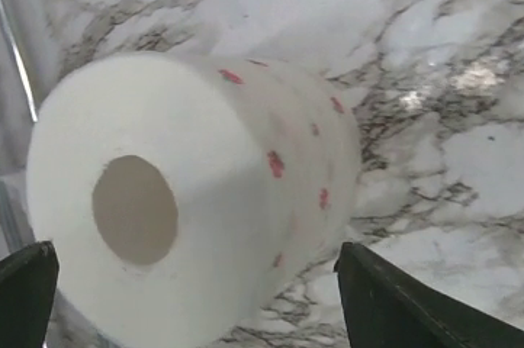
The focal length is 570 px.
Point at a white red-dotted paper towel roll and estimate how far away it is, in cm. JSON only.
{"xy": [192, 179], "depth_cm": 18.3}
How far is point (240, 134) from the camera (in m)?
0.176
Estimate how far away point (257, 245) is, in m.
0.182
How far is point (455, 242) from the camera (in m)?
0.262
